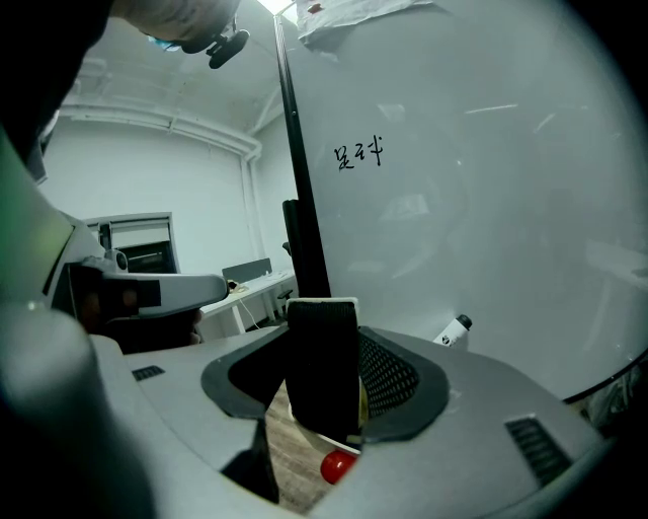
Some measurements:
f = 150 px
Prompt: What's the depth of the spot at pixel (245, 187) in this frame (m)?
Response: 2.234m

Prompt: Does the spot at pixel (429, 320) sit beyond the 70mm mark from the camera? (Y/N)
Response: Y

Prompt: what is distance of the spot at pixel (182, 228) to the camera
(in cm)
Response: 147.0cm

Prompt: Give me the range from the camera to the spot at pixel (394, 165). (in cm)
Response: 11.1cm

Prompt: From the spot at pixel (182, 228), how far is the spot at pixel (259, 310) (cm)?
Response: 166.3cm

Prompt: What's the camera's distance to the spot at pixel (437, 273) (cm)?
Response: 10.9cm

